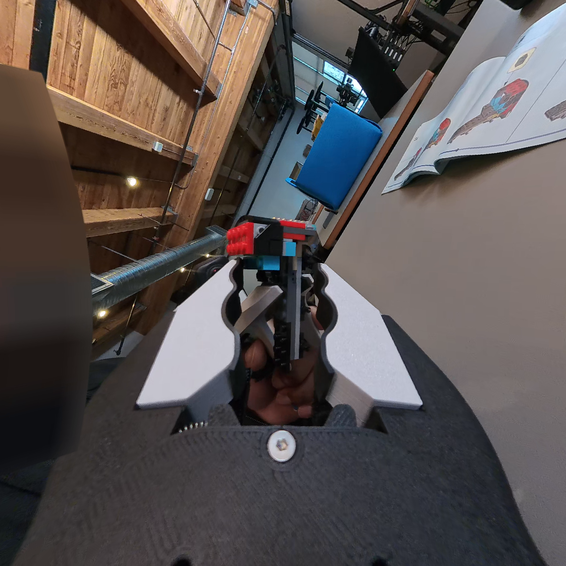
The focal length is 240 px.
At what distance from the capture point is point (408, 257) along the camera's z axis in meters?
0.26

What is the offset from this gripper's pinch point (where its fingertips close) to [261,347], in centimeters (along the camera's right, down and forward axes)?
(-1.5, 6.4, 2.8)

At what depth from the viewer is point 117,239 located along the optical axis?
393.7cm

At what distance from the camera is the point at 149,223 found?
160.70 inches

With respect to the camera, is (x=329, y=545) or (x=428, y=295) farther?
(x=428, y=295)

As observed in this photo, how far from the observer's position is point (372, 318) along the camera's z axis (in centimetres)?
9.2

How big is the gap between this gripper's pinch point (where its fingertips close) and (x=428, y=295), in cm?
13.6

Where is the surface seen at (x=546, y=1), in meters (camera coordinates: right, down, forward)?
(0.279, -0.298, 0.252)

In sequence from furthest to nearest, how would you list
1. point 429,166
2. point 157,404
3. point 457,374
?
point 429,166 > point 457,374 > point 157,404

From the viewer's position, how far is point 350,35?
369.3 cm

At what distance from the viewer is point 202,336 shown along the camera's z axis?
81 millimetres

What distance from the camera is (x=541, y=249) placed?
132 millimetres

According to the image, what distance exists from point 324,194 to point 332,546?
1282 mm

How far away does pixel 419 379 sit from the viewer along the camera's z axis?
2.73 inches

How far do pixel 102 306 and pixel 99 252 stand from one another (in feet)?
4.54

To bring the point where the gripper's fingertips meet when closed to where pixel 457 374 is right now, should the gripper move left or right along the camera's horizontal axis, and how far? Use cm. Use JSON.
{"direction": "right", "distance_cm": 10.6}

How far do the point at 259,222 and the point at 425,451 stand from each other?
4.34 inches

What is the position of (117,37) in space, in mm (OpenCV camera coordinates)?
(-1726, -2559, 2476)

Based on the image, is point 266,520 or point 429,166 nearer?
point 266,520

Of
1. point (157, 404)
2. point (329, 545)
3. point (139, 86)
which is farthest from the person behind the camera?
point (139, 86)

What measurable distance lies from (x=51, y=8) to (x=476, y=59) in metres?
2.51

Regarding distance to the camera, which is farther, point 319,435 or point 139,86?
point 139,86

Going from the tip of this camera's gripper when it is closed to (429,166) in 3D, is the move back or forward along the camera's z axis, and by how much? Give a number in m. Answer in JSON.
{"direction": "forward", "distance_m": 0.135}

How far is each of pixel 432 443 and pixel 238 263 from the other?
102 mm

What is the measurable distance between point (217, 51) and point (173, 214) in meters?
2.80

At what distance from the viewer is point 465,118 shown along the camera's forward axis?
25.0 centimetres

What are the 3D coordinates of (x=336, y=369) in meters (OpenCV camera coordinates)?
(0.016, 0.026, 0.071)
